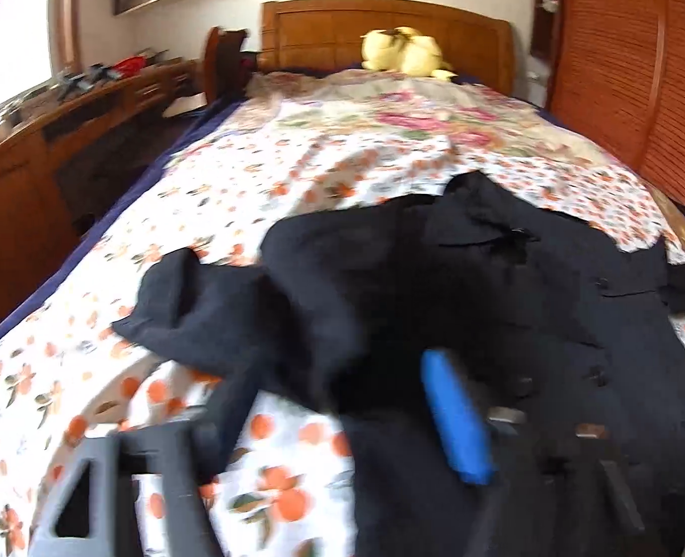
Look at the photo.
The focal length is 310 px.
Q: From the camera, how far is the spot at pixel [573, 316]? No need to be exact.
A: ~0.27 m
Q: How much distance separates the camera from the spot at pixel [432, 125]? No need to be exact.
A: ~0.78 m
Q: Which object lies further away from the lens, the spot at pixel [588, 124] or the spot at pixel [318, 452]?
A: The spot at pixel [588, 124]
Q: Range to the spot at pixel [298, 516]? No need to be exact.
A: ~0.15 m
